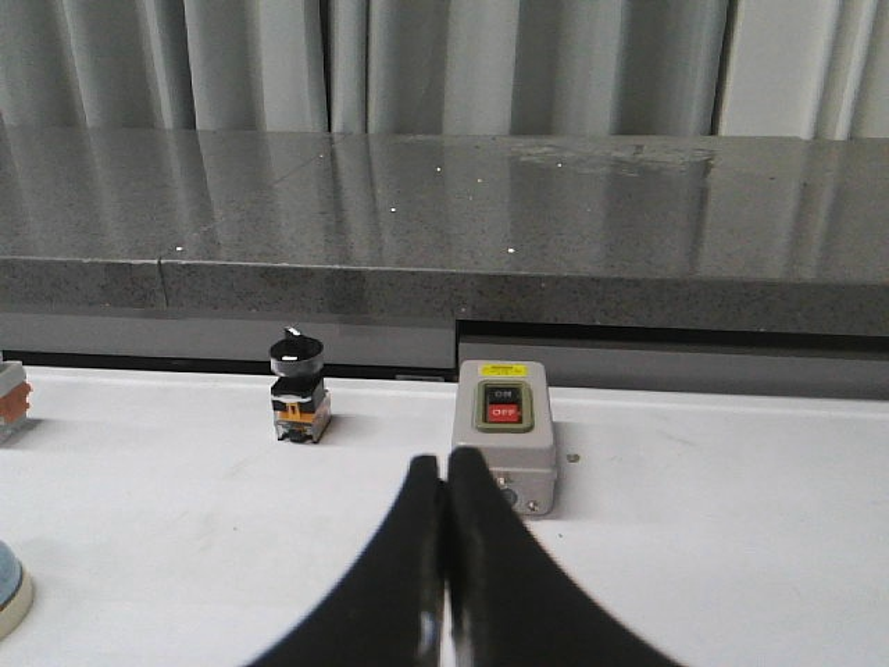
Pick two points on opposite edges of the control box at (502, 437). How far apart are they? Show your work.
Actual span ≈ 5.5 cm
Edge pixels: (453, 437), (553, 437)
Span in the image = 553 - 453 = 100 px
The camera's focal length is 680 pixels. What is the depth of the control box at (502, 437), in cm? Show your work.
Depth = focal length * actual span / span in the image = 680 * 5.5 / 100 = 37.4 cm
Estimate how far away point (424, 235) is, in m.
0.573
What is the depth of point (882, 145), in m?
0.947
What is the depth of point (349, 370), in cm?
54.7
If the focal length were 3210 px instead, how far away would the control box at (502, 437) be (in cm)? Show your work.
Depth = focal length * actual span / span in the image = 3210 * 5.5 / 100 = 176.6 cm
